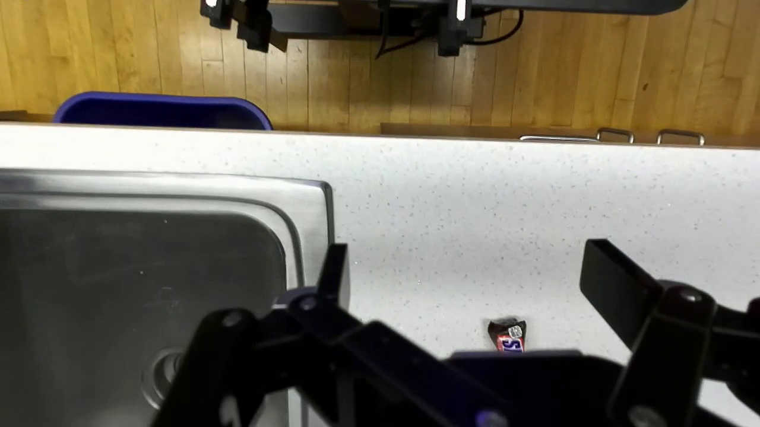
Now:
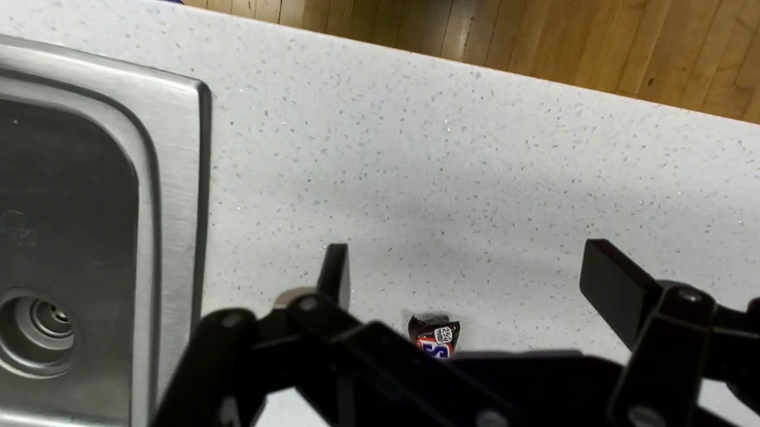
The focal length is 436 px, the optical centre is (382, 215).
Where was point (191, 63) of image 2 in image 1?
[317, 171]
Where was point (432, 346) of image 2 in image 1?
[509, 341]
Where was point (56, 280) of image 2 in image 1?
hidden
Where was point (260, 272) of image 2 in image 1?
[374, 305]
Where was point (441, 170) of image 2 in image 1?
[494, 215]
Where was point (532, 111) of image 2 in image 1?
[552, 165]
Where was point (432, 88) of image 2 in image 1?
[480, 161]
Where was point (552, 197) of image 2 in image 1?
[577, 221]
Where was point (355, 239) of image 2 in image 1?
[440, 272]
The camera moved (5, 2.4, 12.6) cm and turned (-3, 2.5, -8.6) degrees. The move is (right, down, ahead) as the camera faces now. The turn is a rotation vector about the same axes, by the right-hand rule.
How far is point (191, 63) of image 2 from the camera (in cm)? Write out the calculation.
In image 1: (317, 171)
Lens distortion: small
With the camera's turn undone = (317, 171) rotated by (3, -2.5, 8.6) degrees = (306, 137)
Parallax in x = 306 - 191 = 115 px
Pixels from centre = 306 - 382 = -76 px
Depth = (focal length * move right - pixels from centre * move ahead) / parallax = (436 * 5 - (-76) * 12.6) / 115 = (2180 - (-957.6)) / 115 = 3137.6 / 115 = 27.3 cm
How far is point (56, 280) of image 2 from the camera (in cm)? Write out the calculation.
In image 1: hidden, so can't triangulate
Depth by eye ~ 33.1 cm
